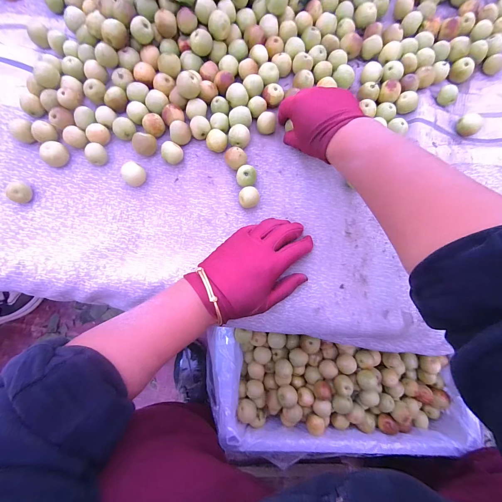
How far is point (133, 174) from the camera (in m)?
0.347
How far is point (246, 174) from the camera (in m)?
0.337
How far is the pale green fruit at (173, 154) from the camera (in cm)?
35.8
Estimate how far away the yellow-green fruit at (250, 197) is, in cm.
34.4
